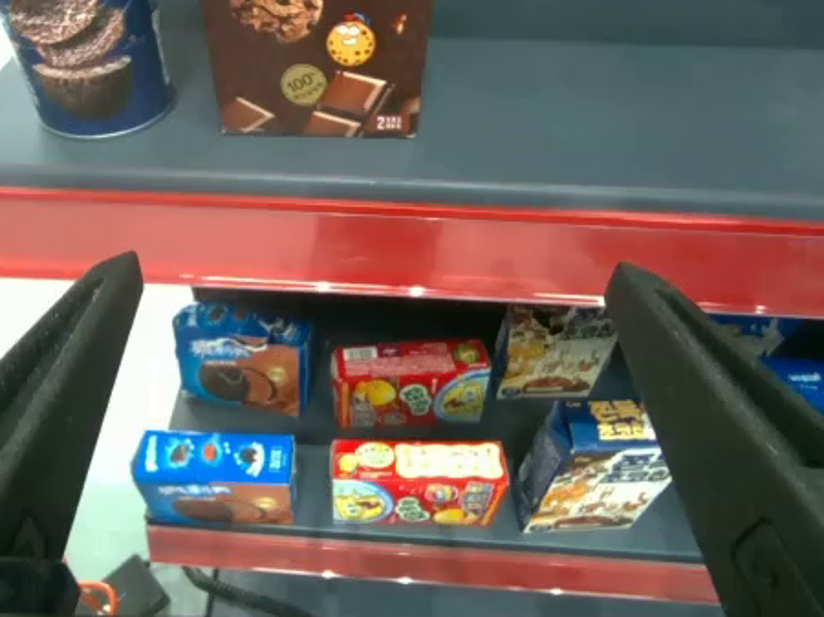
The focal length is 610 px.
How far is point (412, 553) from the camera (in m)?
0.546
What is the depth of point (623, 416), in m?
0.460
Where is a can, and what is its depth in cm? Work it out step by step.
Pixel: (79, 19)
Endpoints: (21, 61), (158, 34)
Size in pixels = √((158 - 21)² + (61 - 34)²) = 140 px
True size ≈ 5.5 cm
Distance from the camera = focal length × true size / size in pixels = 610 × 5.5 / 140 = 24.0 cm
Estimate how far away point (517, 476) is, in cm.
55.7
